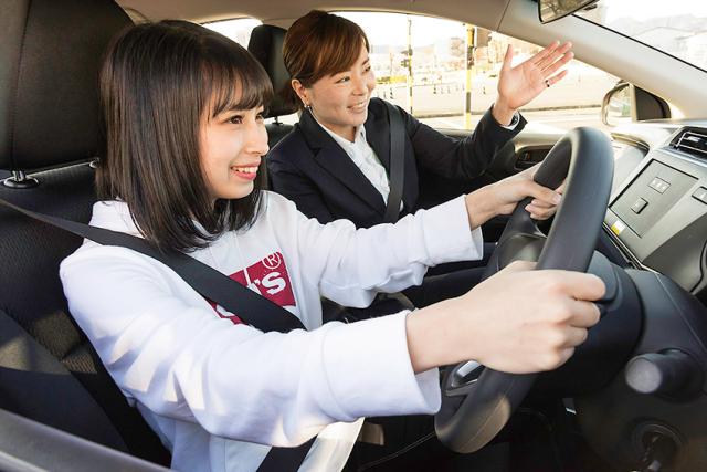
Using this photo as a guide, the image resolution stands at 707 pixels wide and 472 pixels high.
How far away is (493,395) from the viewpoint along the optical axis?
59 cm

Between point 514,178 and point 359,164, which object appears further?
point 359,164

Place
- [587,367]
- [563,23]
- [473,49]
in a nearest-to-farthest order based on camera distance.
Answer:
1. [587,367]
2. [563,23]
3. [473,49]

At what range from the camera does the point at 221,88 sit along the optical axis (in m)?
0.84

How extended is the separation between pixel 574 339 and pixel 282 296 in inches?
24.1

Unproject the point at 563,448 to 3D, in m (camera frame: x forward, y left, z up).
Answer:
(1.13, -0.45, -0.45)

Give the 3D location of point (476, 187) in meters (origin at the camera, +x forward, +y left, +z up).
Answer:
(2.09, -0.48, 0.19)

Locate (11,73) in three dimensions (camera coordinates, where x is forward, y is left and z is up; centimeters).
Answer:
(81, 52, 25)

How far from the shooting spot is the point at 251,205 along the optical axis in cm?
103

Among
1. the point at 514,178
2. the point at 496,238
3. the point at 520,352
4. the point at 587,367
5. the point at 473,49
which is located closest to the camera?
the point at 520,352

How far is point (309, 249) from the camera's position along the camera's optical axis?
1124 millimetres

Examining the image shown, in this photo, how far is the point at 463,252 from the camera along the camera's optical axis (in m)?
1.02

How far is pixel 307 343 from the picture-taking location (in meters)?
0.58

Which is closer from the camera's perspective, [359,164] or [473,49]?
[359,164]

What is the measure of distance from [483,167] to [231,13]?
125 centimetres

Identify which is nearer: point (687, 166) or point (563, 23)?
point (687, 166)

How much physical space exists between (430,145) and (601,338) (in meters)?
1.20

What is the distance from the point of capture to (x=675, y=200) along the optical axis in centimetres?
114

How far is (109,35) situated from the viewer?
932mm

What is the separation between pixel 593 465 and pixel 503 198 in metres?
0.59

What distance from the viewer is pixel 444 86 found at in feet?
19.6

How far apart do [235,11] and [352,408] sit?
6.71 feet

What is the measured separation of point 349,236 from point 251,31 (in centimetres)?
119
